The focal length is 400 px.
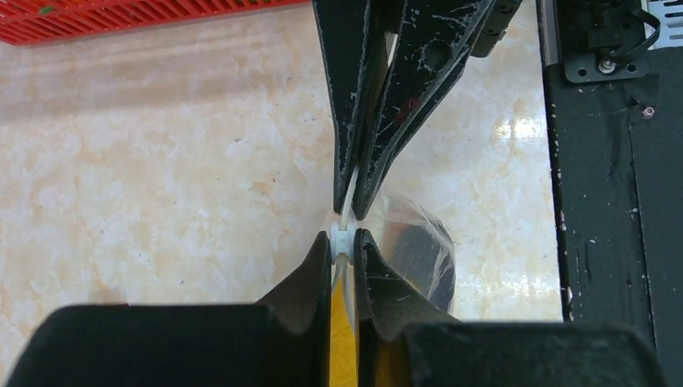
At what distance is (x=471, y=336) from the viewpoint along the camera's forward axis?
33 mm

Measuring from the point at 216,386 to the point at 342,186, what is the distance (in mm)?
121

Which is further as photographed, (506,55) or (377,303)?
(506,55)

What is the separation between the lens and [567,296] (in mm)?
344

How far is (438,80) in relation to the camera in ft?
0.37

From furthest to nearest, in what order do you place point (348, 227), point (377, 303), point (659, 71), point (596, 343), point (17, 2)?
point (17, 2)
point (659, 71)
point (348, 227)
point (377, 303)
point (596, 343)

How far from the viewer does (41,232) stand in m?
0.45

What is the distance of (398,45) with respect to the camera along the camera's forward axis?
0.358 ft

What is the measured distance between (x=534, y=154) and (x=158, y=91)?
39.7 centimetres

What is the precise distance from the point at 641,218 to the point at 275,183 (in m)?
0.33

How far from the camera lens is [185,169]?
42.7cm

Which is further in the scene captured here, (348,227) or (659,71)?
(659,71)

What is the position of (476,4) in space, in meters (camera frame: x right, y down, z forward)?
(0.032, -0.044, 0.092)

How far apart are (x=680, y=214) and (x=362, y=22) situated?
36.2cm

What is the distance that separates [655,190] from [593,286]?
9.7 cm

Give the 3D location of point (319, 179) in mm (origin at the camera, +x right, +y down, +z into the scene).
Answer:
(-21, -14, 398)

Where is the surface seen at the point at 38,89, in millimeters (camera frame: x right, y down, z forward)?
(-362, -124, 477)

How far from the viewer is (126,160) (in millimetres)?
442

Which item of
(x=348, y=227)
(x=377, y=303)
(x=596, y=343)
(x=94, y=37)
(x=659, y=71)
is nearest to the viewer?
(x=596, y=343)

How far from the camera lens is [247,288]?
0.40 meters

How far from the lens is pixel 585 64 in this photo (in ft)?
1.17

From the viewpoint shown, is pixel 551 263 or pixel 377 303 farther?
pixel 551 263

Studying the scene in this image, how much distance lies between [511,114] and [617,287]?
0.17 m
